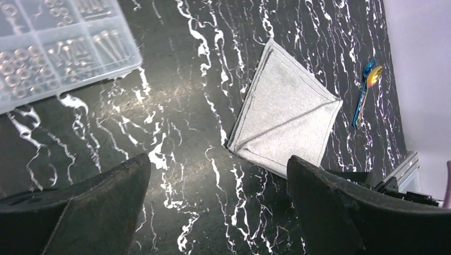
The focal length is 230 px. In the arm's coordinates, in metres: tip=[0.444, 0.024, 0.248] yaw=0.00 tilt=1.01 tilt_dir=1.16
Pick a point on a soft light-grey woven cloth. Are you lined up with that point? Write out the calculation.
Soft light-grey woven cloth: at (284, 124)
Where the gripper would land if lowered vertically: (137, 142)
Error right in the picture ≈ 0.303 m
Error up in the picture ≈ 0.032 m
Picture right, in the arm's axes = (cos(yaw), sin(yaw)) = (cos(0.00), sin(0.00)) = (1.000, 0.000)
Picture up, in the arm's axes = (-sin(yaw), cos(yaw)) = (0.000, 1.000)
Move = error right × picture right + error up × picture up = 0.303 × (1.000, 0.000) + 0.032 × (0.000, 1.000) = (0.303, 0.032) m
New position = tip + move = (0.444, 0.024) + (0.303, 0.032) = (0.747, 0.056) m
Length of the move = √(0.303² + 0.032²) = 0.305 m
Lined up (within 0.02 m)? 0.305 ≥ 0.02, so no
